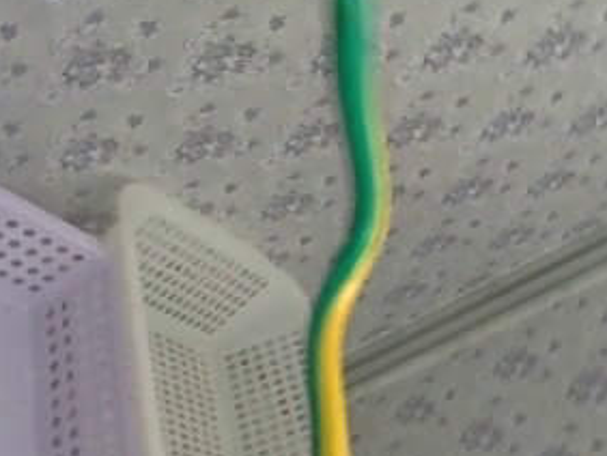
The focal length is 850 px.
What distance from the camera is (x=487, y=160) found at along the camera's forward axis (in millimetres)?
763

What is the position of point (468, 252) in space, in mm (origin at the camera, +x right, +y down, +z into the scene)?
(172, 26, 883)

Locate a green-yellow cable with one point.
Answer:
(347,285)

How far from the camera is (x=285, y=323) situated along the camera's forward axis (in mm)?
817

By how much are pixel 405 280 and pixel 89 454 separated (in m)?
0.442

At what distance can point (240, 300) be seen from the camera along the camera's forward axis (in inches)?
31.75

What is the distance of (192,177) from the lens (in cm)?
69.1

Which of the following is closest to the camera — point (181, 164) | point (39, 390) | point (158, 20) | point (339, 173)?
point (158, 20)

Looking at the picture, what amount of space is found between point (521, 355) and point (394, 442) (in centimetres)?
17.7

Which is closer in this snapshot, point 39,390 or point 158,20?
point 158,20

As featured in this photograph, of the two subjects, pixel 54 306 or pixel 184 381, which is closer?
pixel 54 306

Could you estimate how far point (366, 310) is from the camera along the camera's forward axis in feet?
3.065

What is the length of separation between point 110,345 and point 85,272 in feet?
0.233

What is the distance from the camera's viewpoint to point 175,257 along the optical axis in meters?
0.731

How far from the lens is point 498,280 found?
93.8cm

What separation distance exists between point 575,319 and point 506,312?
0.076 metres

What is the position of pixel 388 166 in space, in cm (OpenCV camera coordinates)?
(7.4, -5.3, 73.7)

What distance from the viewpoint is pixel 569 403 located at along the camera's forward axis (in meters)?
0.876
